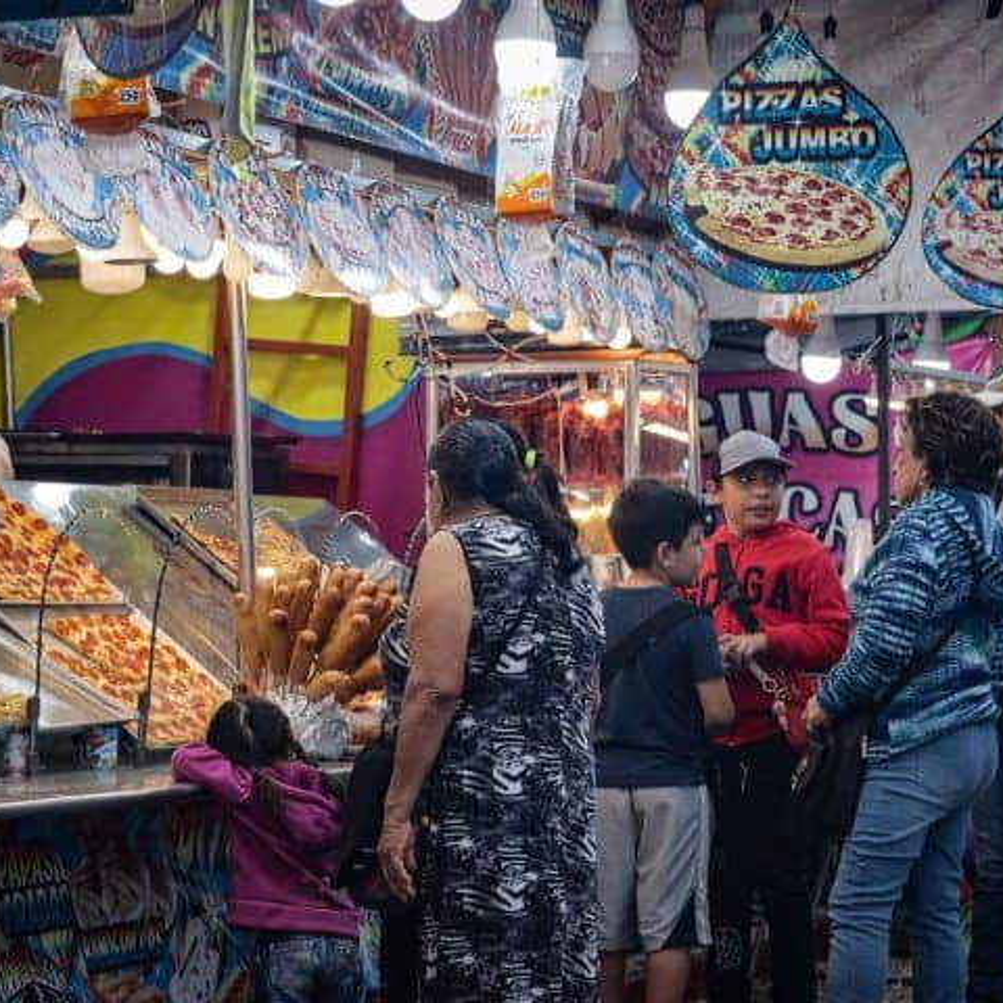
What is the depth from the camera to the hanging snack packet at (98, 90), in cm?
614.1
